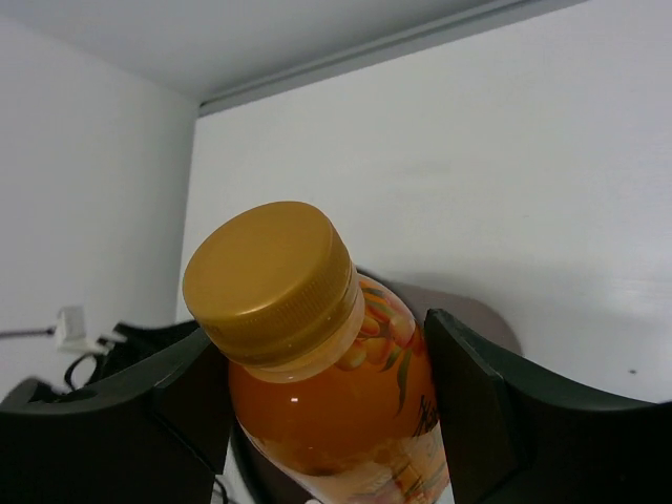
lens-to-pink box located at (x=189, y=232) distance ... Not in this picture.
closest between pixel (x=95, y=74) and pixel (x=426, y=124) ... Pixel (x=426, y=124).
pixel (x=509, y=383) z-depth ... 0.080 meters.
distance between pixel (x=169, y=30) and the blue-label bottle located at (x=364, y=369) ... Not visible.
